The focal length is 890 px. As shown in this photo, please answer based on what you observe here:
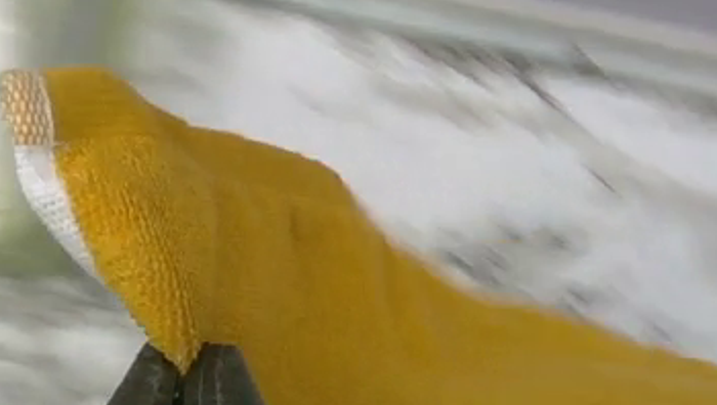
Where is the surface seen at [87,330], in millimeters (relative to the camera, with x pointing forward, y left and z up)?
(393, 125, -59)

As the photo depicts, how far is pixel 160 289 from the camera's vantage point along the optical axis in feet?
0.449

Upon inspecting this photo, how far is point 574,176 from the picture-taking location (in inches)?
15.78

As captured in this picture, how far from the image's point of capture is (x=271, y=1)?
449 mm

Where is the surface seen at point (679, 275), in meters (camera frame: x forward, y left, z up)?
(0.381, -0.128, -0.030)

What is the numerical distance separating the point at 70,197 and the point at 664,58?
0.339 metres

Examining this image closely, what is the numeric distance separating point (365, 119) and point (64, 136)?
0.285 m

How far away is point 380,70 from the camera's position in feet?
1.406

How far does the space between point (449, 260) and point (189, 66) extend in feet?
0.532

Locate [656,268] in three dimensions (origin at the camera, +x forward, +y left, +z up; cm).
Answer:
(38.2, -12.0, -2.8)

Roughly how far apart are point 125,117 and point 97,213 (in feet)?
0.069

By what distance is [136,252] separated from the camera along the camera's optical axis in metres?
0.137

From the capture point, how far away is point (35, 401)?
38.2 cm

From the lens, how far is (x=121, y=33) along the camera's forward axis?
432mm

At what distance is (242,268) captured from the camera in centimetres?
16.3

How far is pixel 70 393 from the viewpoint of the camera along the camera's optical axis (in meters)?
0.382

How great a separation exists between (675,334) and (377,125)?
15.4 centimetres

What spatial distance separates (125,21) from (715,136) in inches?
10.89
